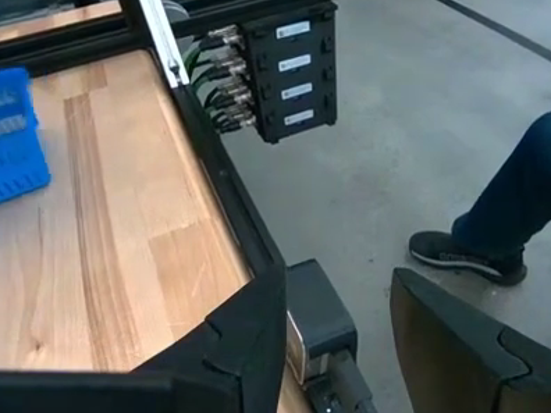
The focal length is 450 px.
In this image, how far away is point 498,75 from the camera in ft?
6.194

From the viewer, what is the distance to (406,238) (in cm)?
131.1

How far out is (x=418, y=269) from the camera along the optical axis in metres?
1.232

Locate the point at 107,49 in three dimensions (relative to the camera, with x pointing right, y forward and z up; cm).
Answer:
(-19.0, 51.7, 17.9)

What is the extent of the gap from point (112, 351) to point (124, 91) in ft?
0.961

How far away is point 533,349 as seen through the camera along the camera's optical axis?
0.065 meters

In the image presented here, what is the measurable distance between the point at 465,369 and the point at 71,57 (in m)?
0.544

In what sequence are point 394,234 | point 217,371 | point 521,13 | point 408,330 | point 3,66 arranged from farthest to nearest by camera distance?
point 521,13, point 394,234, point 3,66, point 408,330, point 217,371

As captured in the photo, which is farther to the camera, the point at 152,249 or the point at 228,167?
the point at 228,167

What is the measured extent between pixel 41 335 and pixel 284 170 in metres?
1.331

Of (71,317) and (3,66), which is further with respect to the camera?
(3,66)

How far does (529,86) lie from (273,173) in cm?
114.6

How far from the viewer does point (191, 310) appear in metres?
0.274

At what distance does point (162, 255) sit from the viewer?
1.007 ft

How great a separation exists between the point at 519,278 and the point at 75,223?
1153mm

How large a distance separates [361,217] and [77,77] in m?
1.025

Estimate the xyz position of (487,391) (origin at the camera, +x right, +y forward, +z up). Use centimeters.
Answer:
(3.0, 6.1, -2.6)

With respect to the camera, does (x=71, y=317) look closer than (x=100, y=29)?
Yes

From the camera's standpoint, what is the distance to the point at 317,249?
1317 millimetres

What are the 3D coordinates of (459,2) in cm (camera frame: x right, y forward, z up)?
(102.3, 243.9, 113.4)

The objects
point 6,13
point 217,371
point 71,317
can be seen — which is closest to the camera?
point 217,371

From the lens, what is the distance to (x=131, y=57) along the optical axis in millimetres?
517

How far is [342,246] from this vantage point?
1312 mm
